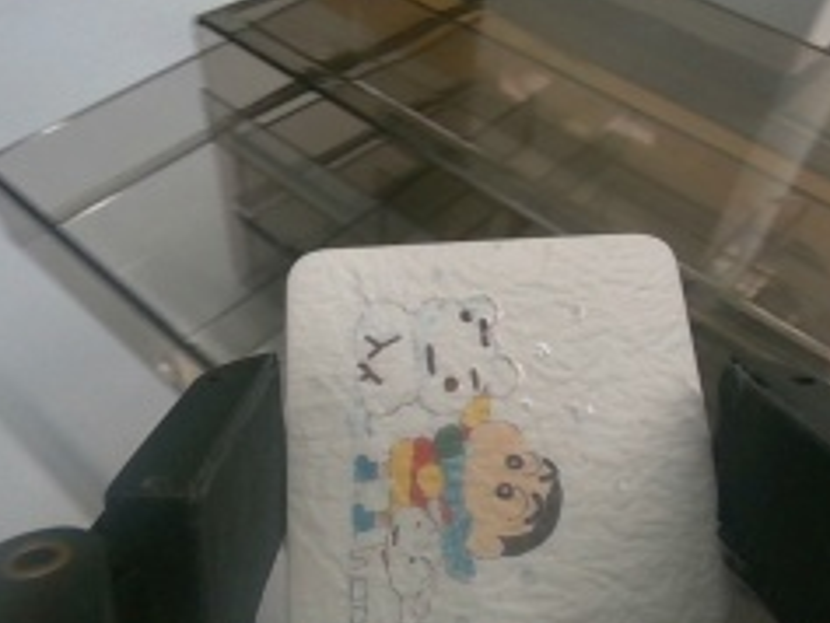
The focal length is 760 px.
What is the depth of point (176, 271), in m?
0.295
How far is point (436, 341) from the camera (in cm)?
9.2
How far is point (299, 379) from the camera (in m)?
0.092
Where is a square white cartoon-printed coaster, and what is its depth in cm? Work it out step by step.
Position in the image: (502, 502)
Opposite edges: (293, 457), (706, 434)
Apparent span = √((706 - 293)² + (457 - 434)²) = 414 px
Real span ≈ 4.8 cm
Depth = focal length × real span / apparent span = 760 × 4.8 / 414 = 8.8 cm
